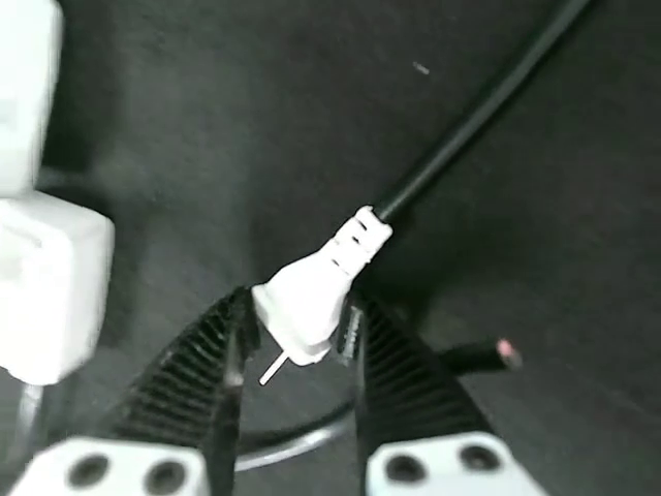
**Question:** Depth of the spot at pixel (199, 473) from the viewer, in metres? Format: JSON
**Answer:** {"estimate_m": 0.073}

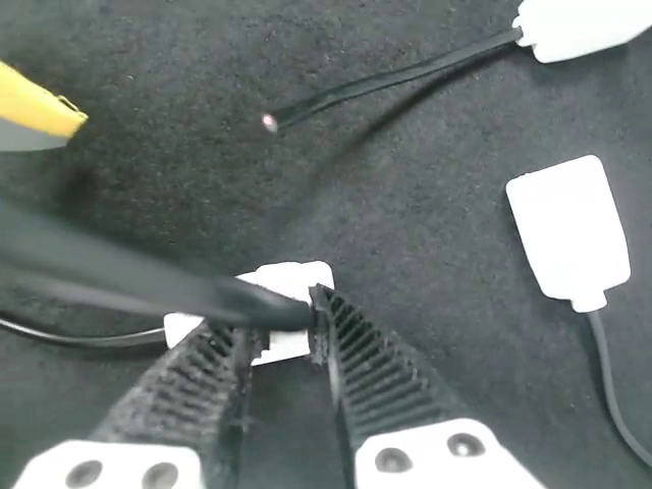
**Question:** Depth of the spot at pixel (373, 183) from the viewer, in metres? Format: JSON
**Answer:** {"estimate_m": 0.180}

